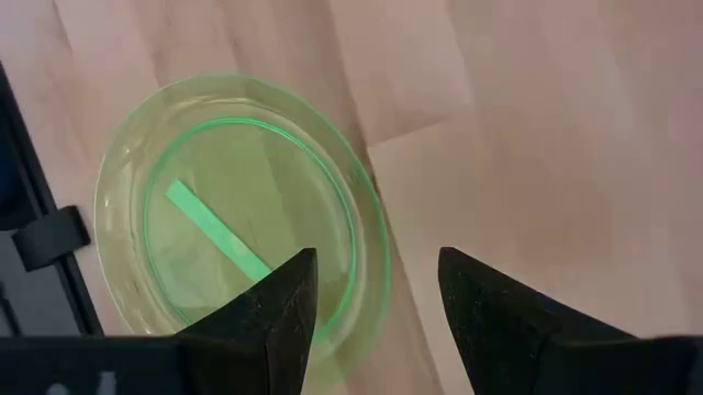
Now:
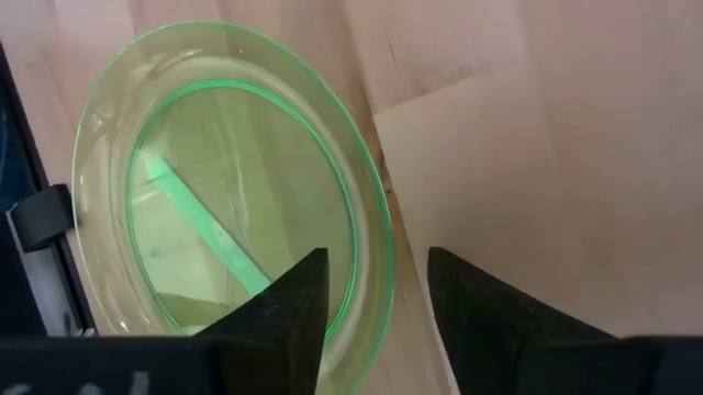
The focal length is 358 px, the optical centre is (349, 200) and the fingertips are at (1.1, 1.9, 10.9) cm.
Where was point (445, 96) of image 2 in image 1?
[421, 135]
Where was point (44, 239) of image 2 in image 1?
[53, 258]
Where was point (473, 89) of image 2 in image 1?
[441, 130]
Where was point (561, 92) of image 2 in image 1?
[501, 131]
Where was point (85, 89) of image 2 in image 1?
[104, 122]
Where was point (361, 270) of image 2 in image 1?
[361, 267]
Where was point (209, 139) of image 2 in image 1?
[224, 164]
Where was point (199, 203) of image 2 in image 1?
[215, 217]
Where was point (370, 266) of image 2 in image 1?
[368, 264]
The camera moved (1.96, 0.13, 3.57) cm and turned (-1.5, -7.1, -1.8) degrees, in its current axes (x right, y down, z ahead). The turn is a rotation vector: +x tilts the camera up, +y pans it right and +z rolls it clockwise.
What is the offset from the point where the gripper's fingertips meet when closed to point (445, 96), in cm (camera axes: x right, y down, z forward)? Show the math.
In image 1: (421, 135)
Lens distortion: small
Without the rotation = (421, 135) rotated by (1.5, 7.1, 1.8) degrees = (471, 126)
Shift in y = 126 - 96 = 30 px
Pixels from centre = 126 - 200 = -74 px
Depth = (focal length * move down - pixels from centre * move ahead) / shift = (358 * 0.13 - (-74) * 3.57) / 30 = (46.54 - (-264.18)) / 30 = 310.72 / 30 = 10.4 cm
Right of the camera = (x - centre x) * depth / focal length = (445 - 349) * 10.4 / 358 = 2.8 cm
Down from the camera = (y - centre y) * depth / focal length = (96 - 200) * 10.4 / 358 = -3.0 cm
Offset = (right, down, depth) - fingertips = (2.8, -3.0, 10.4) - (1.1, 1.9, 10.9) = (1.7, -4.9, -0.5) cm
Would closing now pinch that exact spot? no
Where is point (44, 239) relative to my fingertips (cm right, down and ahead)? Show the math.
In image 1: (53, 258)
Lens distortion: small
Without the rotation = (53, 258) rotated by (1.5, 7.1, 1.8) degrees = (121, 236)
Shift in x = 121 - 44 = 77 px
Pixels from centre = 121 - 349 = -228 px
Depth = (focal length * move right - pixels from centre * move ahead) / shift = (358 * 1.96 - (-228) * 3.57) / 77 = (701.68 - (-813.96)) / 77 = 1515.64 / 77 = 19.7 cm
Right of the camera ≈ -17.0 cm
Down from the camera ≈ 2.2 cm
Offset = (right, down, depth) - fingertips = (-17.0, 2.2, 19.7) - (1.1, 1.9, 10.9) = (-18.1, 0.3, 8.8) cm
Would closing now pinch that exact spot? no
